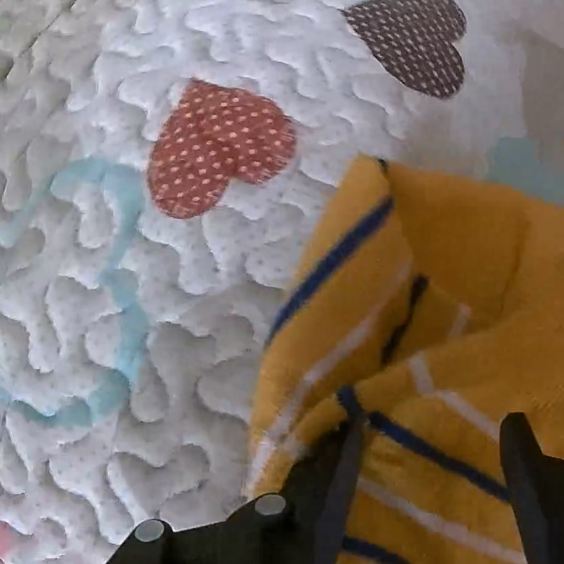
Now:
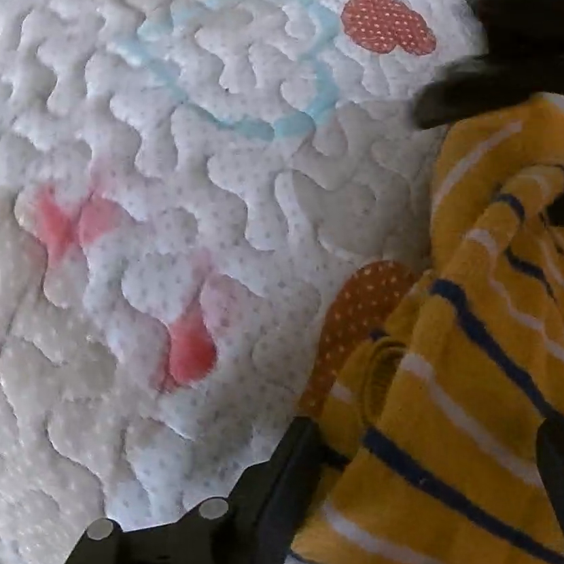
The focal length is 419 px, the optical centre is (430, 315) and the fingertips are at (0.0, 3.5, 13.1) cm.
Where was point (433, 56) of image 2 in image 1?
[291, 169]
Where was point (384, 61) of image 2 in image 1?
[211, 223]
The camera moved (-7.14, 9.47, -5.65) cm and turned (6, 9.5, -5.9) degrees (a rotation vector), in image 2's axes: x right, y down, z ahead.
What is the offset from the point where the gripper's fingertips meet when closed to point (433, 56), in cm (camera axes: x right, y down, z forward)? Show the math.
Match in image 1: (291, 169)
Lens distortion: noticeable, but triangulation still works here
Without the rotation = (291, 169) rotated by (-6, -9.5, 5.9) degrees = (230, 191)
Shift in x = 230 - 433 = -203 px
Pixels from centre = 230 - 430 = -200 px
Depth = (focal length × move right - pixels from centre × move ahead) / shift = (419 × (-7.14) - (-200) × (-5.65)) / (-203) = (-2991.66 - 1130) / (-203) = -4121.66 / (-203) = 20.3 cm
Right of the camera ≈ 0.2 cm
Down from the camera ≈ -14.6 cm
Offset = (right, down, depth) - fingertips = (0.2, -14.6, 20.3) - (0.0, 3.5, 13.1) = (0.2, -18.1, 7.2) cm
Would the fingertips close on that exact spot? no
